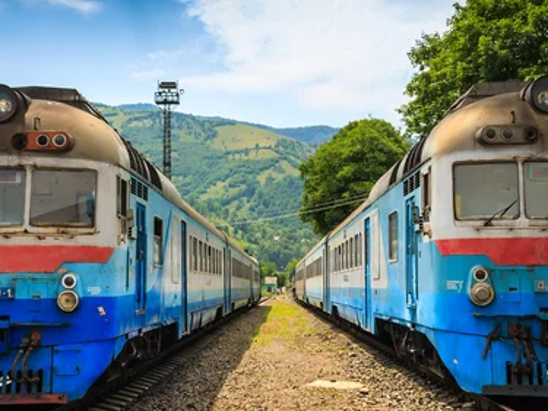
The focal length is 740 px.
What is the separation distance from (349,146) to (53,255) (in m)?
44.8

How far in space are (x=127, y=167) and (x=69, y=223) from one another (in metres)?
1.35

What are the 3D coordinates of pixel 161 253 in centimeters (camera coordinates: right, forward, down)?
(-178, 1184, 76)

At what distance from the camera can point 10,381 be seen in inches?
314

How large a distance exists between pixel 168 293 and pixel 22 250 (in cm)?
462

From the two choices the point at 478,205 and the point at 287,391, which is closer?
the point at 478,205

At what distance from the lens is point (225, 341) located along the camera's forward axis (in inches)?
782

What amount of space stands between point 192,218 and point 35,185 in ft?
25.3

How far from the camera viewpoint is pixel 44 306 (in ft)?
26.7

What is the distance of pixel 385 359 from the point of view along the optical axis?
48.9 ft

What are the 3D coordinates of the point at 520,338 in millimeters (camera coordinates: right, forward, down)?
(2673, 8058, 1439)

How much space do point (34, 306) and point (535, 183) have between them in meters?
5.77

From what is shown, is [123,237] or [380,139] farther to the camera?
[380,139]

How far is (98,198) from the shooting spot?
28.0ft

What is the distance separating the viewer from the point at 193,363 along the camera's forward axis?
1474 cm

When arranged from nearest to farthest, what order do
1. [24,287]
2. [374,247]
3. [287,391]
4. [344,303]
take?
[24,287] < [287,391] < [374,247] < [344,303]

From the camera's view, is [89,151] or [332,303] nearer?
[89,151]

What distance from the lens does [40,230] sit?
27.1 ft

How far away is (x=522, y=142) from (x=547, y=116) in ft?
1.63

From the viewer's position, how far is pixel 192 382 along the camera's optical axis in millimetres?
12230

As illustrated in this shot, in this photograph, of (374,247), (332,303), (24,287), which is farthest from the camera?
(332,303)

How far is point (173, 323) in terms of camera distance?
1391 centimetres

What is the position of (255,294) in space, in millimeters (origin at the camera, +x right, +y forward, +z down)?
(-1105, 43550, 5200)
